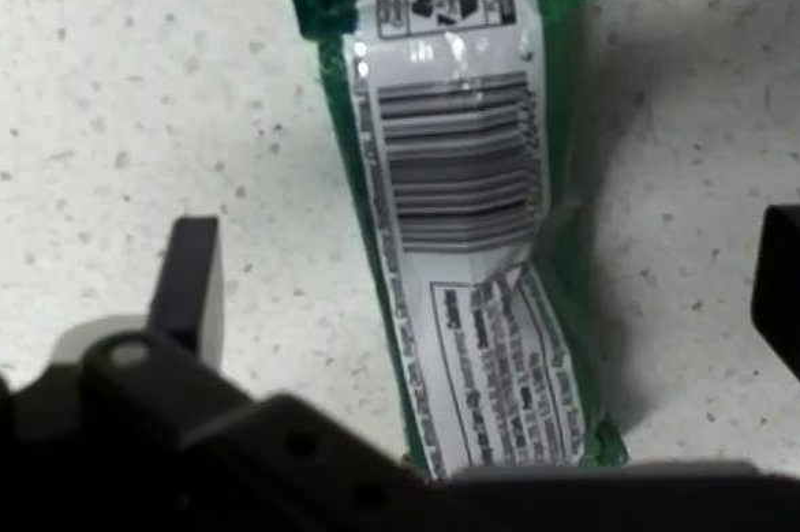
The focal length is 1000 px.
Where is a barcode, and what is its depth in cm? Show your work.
Location: (453, 124)
Opposite edges: (454, 81), (472, 252)
Apparent size = sqrt((472 - 454)^2 + (252 - 81)^2) = 172 px
Physical size ≈ 3.1 cm
Distance from the camera = focal length * physical size / apparent size = 1000 * 3.1 / 172 = 18.0 cm
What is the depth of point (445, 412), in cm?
19.4
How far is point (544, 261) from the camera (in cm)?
18.1
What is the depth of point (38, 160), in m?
0.202
